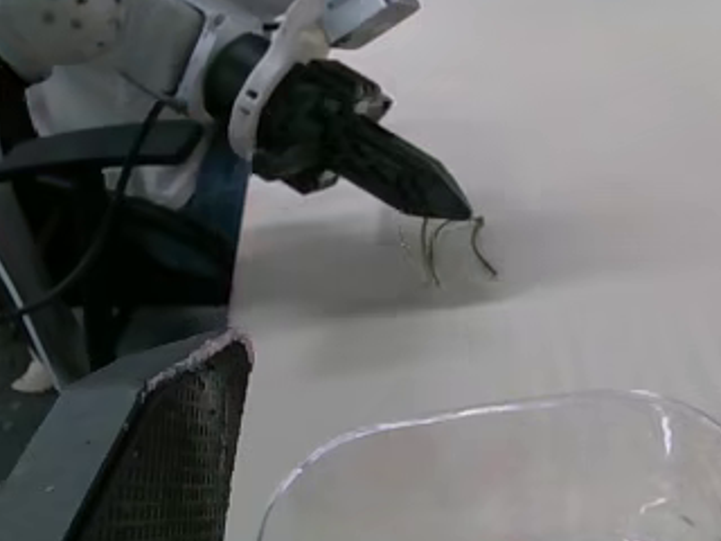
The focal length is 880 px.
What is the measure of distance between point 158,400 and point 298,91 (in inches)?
14.49

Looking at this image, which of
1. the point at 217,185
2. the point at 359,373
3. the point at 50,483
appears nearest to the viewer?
the point at 50,483

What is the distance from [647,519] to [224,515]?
26.3 cm

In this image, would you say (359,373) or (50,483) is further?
(359,373)

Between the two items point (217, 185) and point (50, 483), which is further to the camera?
point (217, 185)

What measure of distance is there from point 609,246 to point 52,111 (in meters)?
0.676

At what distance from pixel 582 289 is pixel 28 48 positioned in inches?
11.30

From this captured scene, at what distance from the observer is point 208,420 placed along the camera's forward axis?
3.57 inches

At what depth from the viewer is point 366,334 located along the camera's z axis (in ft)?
1.461

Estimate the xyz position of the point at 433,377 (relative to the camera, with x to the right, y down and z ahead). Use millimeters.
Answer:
(34, 50, 413)

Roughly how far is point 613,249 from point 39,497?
41.3 centimetres

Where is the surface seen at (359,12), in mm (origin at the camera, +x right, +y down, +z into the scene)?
(0, -122, 423)

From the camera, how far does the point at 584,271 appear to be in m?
0.442

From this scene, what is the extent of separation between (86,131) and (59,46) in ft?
1.580

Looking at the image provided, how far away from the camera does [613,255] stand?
44.6 cm

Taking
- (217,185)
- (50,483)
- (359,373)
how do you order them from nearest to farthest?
(50,483)
(359,373)
(217,185)

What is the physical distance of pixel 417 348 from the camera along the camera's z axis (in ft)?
1.411

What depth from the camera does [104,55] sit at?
0.459 m

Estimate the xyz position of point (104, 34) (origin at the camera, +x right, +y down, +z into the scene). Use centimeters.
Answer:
(-12.1, -11.3, 44.2)

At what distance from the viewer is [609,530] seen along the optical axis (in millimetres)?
321

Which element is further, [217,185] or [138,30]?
[217,185]

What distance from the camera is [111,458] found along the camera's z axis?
2.77 inches

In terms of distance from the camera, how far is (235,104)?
0.440 m
